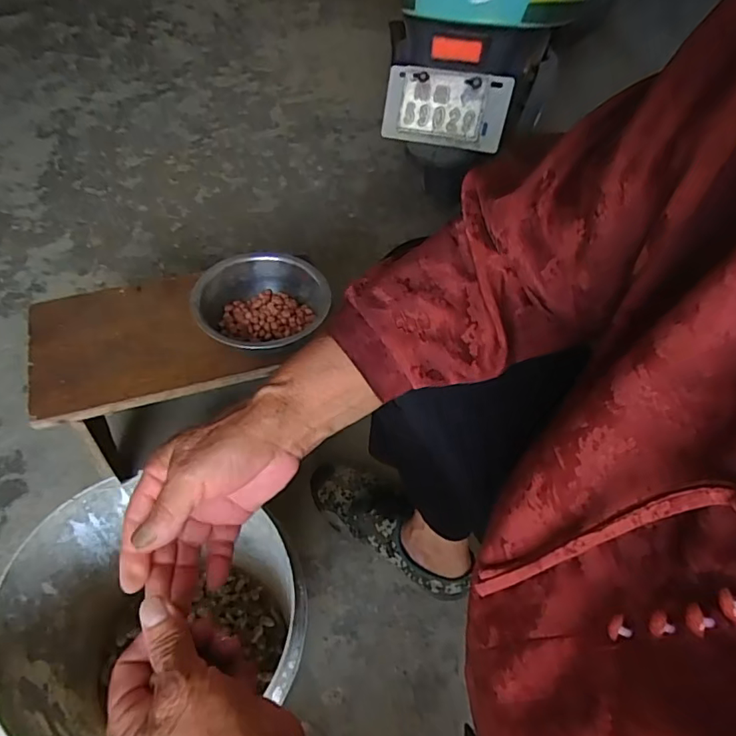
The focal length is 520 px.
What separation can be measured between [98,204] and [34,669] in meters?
1.05

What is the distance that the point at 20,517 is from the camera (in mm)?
703

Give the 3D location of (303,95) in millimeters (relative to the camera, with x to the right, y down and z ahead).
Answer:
(-203, -834, 1618)

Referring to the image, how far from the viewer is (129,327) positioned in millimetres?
655

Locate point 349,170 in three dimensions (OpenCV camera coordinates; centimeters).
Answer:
(-5.3, -49.9, 133.8)

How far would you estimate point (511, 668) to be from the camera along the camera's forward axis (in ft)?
0.83

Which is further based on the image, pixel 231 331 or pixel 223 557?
pixel 231 331

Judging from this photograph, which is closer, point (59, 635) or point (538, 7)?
point (59, 635)

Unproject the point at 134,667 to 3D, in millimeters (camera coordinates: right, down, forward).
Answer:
(-127, 162, 264)

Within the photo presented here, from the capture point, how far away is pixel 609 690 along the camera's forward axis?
8.25 inches

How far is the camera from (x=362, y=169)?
1.36 metres

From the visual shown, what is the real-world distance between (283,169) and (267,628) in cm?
109.1

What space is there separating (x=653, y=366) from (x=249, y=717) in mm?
242

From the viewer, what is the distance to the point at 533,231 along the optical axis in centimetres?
32.4

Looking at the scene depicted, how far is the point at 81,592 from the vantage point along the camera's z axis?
1.777ft

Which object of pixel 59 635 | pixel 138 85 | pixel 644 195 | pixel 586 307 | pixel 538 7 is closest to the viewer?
pixel 644 195

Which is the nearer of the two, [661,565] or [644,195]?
[661,565]

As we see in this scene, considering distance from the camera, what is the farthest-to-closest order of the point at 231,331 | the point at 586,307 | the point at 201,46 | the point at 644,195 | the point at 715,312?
the point at 201,46 > the point at 231,331 > the point at 586,307 > the point at 644,195 > the point at 715,312

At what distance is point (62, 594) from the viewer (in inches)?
19.87

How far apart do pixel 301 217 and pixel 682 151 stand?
40.11 inches

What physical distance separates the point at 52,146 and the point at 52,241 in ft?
1.41

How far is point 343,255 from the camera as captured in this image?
47.02 inches

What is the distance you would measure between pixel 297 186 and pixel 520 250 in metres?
1.03
